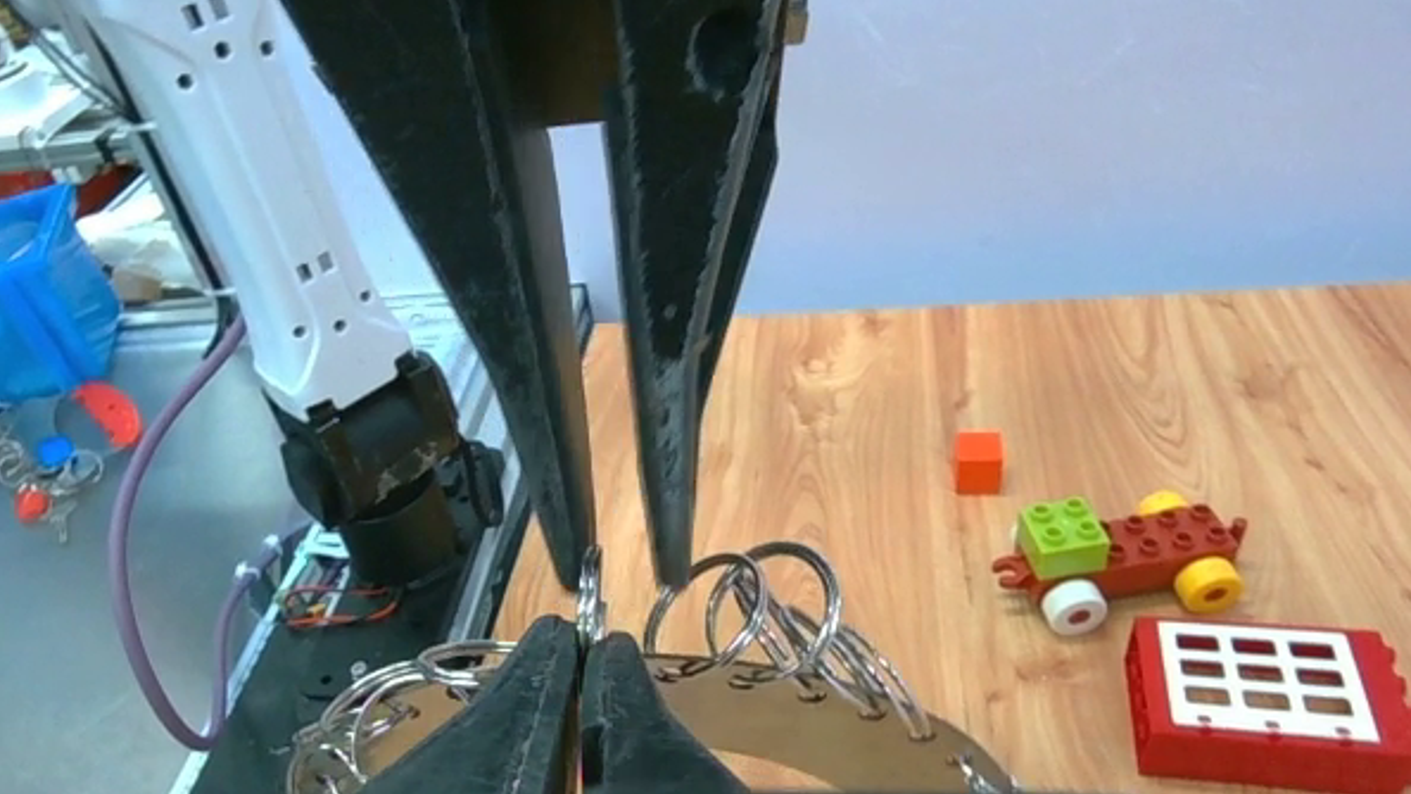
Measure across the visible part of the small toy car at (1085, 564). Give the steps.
Real span ≈ 11.4 cm
Edges: (997, 579), (1241, 538)
Apparent span = √((1241 − 997)² + (579 − 538)²) = 247 px
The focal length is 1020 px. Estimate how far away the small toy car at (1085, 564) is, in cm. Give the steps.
Distance from the camera = focal length × real span / apparent span = 1020 × 11.4 / 247 = 47.1 cm
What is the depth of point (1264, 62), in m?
0.62
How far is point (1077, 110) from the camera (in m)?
0.66
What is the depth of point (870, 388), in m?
0.66
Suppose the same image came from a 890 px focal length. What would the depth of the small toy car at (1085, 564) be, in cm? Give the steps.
Distance from the camera = focal length × real span / apparent span = 890 × 11.4 / 247 = 41.1 cm
